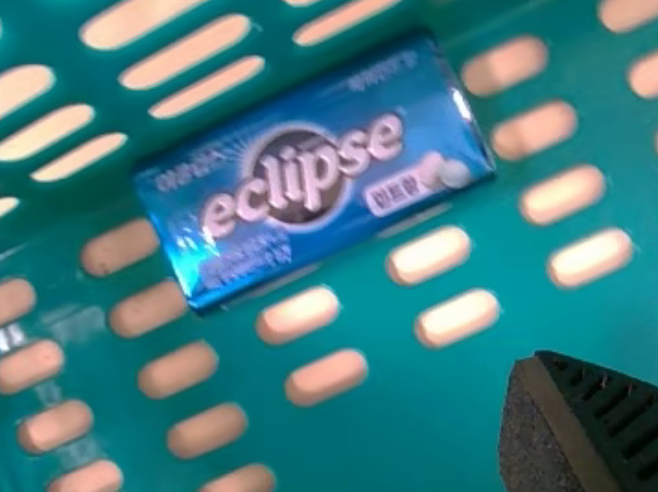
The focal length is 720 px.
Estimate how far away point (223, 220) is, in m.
0.166
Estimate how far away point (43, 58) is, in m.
0.117
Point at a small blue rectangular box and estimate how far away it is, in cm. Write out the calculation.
Position in the image: (364, 146)
Endpoints: (162, 243), (463, 99)
Size in the image = sqrt((463 - 162)^2 + (243 - 99)^2) = 334 px
Actual size: about 7.6 cm
Depth = focal length * actual size / size in the image = 720 * 7.6 / 334 = 16.4 cm
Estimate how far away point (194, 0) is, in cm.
11.9
